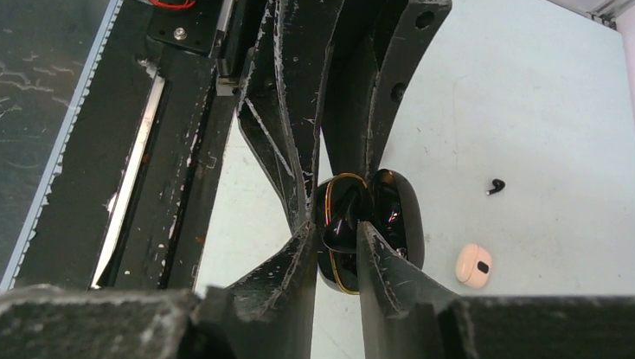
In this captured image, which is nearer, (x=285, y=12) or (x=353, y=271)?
(x=285, y=12)

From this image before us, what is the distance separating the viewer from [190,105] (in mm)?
437

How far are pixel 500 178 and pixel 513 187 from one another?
0.025 m

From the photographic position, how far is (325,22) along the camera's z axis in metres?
0.128

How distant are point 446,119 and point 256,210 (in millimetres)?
306

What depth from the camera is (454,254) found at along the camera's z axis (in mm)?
479

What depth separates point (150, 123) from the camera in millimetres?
418

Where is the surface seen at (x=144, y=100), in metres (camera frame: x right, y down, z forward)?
(-0.191, -0.087, 0.421)

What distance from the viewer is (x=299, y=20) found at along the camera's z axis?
12.6 centimetres

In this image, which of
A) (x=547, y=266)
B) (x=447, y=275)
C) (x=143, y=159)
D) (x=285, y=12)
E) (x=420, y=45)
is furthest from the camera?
(x=547, y=266)

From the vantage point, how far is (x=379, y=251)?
4.29 inches

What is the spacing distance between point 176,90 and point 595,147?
0.663m

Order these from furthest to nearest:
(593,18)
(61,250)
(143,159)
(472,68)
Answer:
(593,18) > (472,68) > (143,159) > (61,250)

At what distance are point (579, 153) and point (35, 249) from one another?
747mm

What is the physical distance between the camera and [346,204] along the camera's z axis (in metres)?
0.161

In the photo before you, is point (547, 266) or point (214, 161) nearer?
point (214, 161)

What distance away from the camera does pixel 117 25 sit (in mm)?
435

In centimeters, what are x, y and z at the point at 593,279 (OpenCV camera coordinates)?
(41.7, 15.1, 53.2)

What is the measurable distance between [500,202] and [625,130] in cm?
34.3

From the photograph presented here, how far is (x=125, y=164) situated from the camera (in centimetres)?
39.8

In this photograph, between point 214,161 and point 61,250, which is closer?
point 61,250

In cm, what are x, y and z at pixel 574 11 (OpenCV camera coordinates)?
(54.6, -35.6, 75.8)

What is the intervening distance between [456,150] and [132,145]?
414 millimetres
